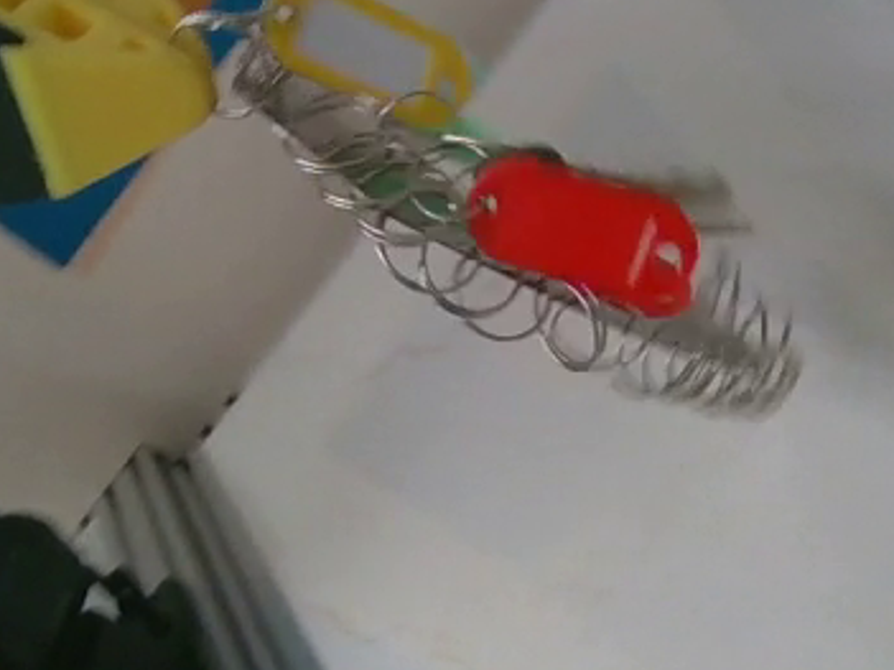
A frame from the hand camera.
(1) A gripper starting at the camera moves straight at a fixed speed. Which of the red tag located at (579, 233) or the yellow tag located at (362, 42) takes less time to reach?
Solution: the red tag
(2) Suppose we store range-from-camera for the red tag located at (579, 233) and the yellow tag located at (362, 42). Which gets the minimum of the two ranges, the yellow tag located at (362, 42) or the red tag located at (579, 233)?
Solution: the red tag
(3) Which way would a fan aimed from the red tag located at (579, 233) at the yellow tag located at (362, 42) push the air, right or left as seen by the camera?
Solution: left
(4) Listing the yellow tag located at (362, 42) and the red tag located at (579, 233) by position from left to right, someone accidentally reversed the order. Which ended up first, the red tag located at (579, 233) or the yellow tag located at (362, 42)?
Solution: the red tag
